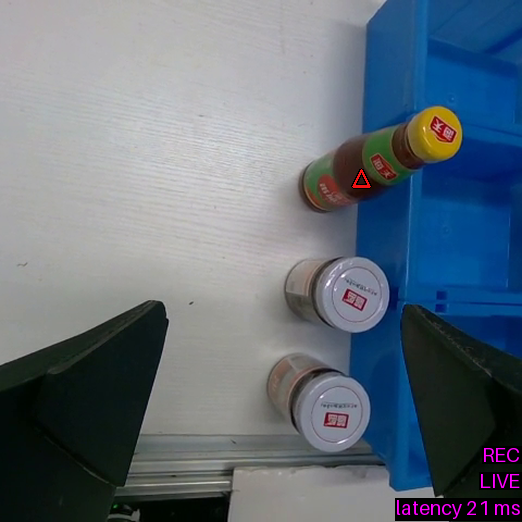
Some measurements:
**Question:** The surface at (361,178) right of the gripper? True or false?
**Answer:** true

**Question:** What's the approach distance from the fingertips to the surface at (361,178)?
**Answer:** The remaining forward travel before the fingers are even with the surface at (361,178) is 0.174 metres.

